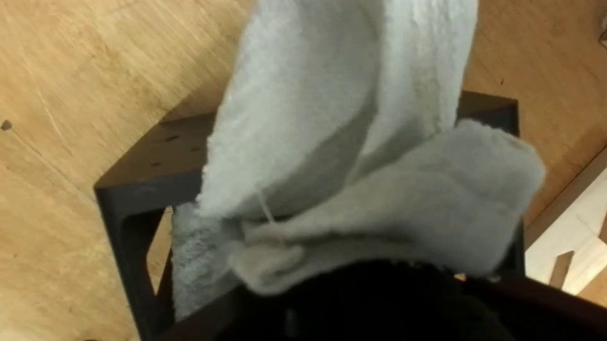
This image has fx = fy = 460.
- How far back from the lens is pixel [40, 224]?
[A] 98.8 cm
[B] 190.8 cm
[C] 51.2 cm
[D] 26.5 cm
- D
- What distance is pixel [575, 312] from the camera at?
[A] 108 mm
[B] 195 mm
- A
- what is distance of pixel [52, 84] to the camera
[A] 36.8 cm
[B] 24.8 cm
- B
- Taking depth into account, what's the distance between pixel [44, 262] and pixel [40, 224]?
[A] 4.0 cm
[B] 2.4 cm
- B
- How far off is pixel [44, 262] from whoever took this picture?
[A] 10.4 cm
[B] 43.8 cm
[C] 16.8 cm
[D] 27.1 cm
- D
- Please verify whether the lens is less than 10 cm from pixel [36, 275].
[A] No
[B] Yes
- A
